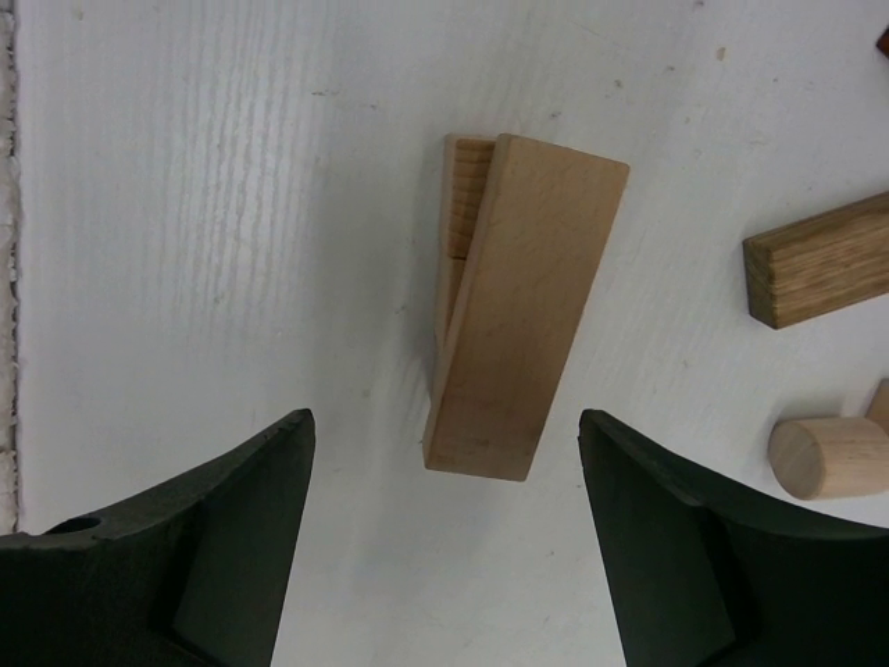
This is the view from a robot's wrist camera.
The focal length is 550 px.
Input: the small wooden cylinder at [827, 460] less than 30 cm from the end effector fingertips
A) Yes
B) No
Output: A
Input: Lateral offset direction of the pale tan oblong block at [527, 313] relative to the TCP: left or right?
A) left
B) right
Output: B
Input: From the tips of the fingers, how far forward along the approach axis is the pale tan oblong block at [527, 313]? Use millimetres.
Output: 10 mm
